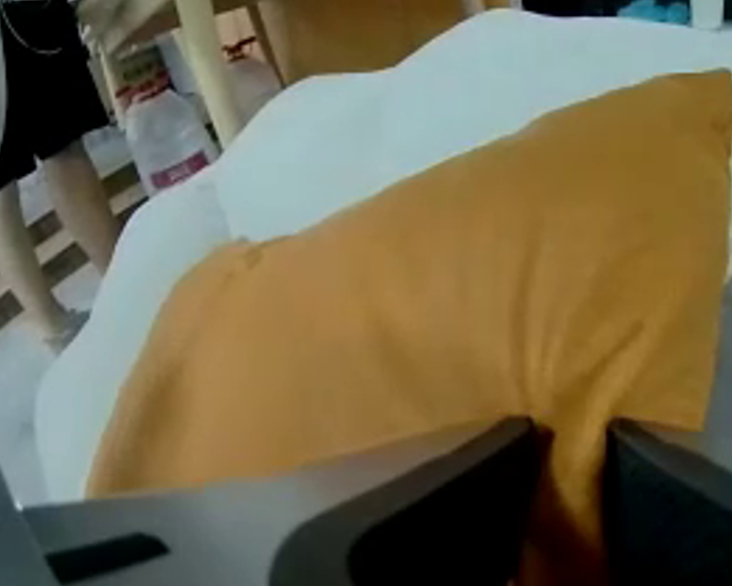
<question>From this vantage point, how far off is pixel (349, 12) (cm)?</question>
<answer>129.8</answer>
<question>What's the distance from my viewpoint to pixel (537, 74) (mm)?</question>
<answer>336</answer>
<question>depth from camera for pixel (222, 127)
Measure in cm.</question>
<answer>65.5</answer>
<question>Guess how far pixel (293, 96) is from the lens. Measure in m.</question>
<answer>0.540</answer>
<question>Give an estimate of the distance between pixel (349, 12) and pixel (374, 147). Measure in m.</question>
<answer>1.111</answer>
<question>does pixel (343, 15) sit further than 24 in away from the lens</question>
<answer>Yep.</answer>
